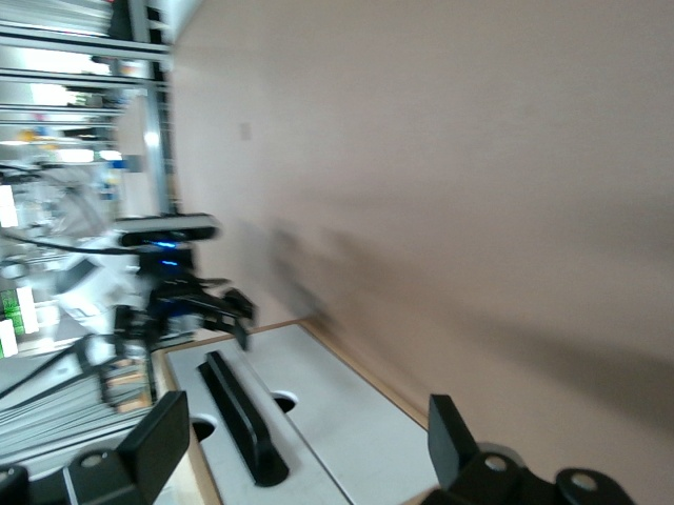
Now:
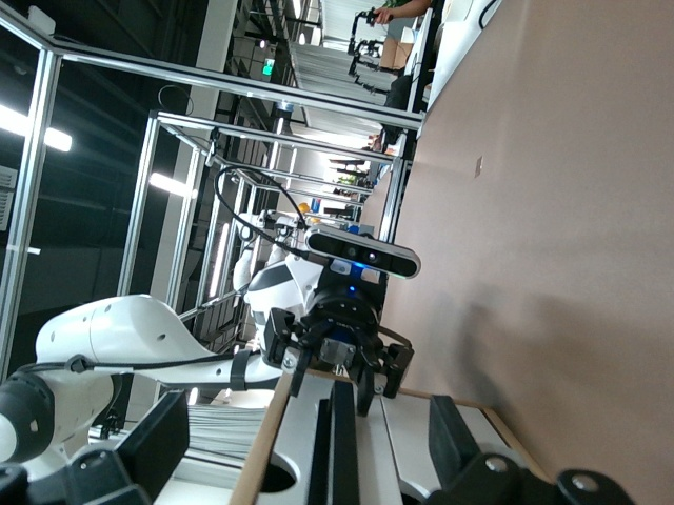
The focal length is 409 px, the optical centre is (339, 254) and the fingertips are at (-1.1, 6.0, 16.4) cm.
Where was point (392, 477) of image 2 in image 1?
[264, 393]
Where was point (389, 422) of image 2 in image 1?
[247, 360]
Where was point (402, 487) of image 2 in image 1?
[274, 396]
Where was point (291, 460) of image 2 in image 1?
[204, 414]
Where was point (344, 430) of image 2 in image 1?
[233, 382]
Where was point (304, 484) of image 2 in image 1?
[223, 425]
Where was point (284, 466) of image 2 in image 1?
[200, 421]
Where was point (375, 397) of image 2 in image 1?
[225, 346]
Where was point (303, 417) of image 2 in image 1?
[191, 384]
